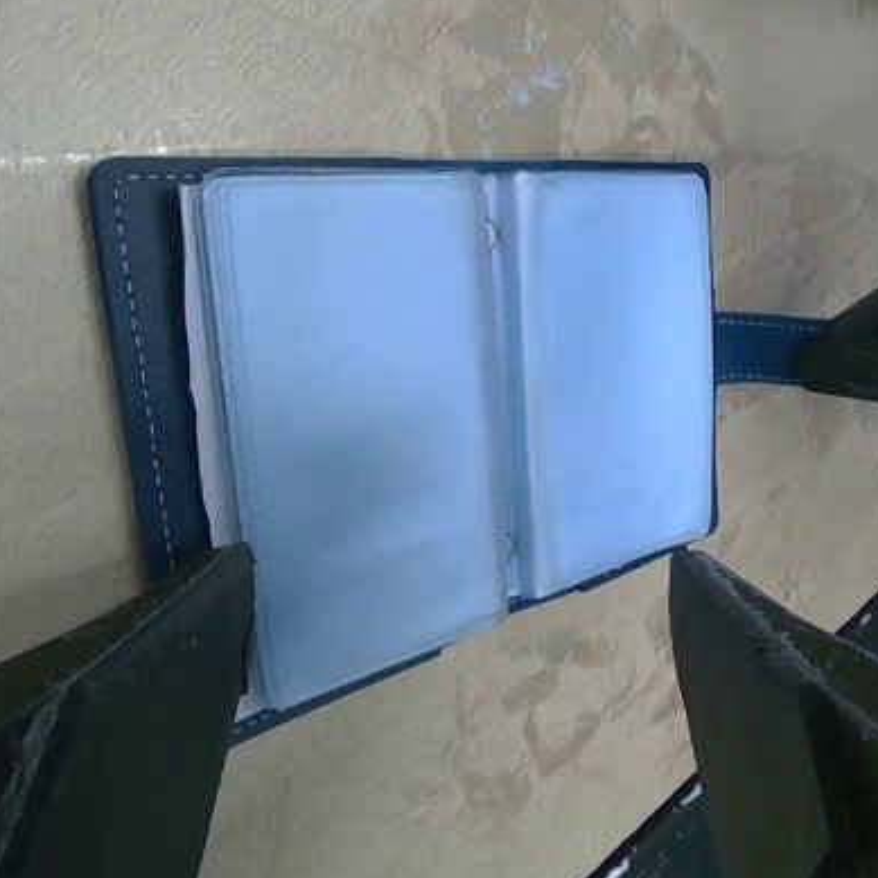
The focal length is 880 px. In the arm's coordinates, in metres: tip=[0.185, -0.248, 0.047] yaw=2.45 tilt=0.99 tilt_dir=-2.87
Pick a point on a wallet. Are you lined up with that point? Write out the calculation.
Wallet: at (425, 380)
Where the gripper would land if lowered straight down: (363, 539)
Gap right in the picture ≈ 0.014 m
Gap up in the picture ≈ 0.031 m
Picture right, in the arm's axes = (cos(yaw), sin(yaw)) = (cos(2.45), sin(2.45)) = (-0.770, 0.638)
Picture up, in the arm's axes = (-sin(yaw), cos(yaw)) = (-0.638, -0.770)
Move = gap right · picture right + gap up · picture up = 0.014 · (-0.770, 0.638) + 0.031 · (-0.638, -0.770) = (-0.031, -0.015) m
New position = tip + move = (0.185, -0.248) + (-0.031, -0.015) = (0.154, -0.263) m
Distance to move = √((-0.031)² + (-0.015)²) = 0.034 m
Lined up (within 0.02 m)? 0.034 ≥ 0.02, so no
